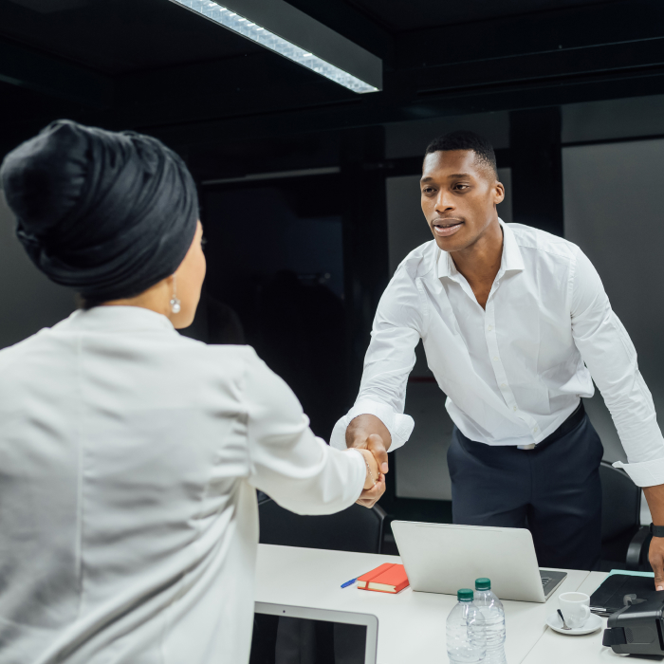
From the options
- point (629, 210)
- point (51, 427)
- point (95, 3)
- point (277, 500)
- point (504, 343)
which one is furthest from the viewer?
point (629, 210)

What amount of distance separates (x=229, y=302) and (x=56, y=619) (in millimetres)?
3907

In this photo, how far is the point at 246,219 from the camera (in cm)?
479

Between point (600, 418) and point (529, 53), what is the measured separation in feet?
6.57

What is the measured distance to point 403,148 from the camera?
4.26 meters

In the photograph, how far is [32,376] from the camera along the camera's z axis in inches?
36.3

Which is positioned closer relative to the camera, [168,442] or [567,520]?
[168,442]

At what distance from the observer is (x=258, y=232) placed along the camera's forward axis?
15.6ft

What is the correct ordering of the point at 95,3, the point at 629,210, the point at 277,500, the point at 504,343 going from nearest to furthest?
the point at 277,500 → the point at 504,343 → the point at 95,3 → the point at 629,210

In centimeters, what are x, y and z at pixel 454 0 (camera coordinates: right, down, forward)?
(55, -149, 337)

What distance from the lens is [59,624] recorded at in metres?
0.93

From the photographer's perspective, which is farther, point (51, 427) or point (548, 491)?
point (548, 491)

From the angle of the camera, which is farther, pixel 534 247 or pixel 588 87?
pixel 588 87

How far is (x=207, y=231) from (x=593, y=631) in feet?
12.5

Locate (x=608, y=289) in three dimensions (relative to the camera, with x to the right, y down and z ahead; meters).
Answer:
(1.55, -0.24, 4.19)

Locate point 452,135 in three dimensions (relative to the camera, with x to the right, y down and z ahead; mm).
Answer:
(390, -634, 2414)

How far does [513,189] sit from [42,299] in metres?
2.90

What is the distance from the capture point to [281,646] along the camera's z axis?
1810mm

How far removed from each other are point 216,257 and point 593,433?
2915mm

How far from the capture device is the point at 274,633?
1846 millimetres

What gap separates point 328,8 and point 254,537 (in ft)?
8.82

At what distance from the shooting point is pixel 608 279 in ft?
13.7

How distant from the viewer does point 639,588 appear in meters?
1.76
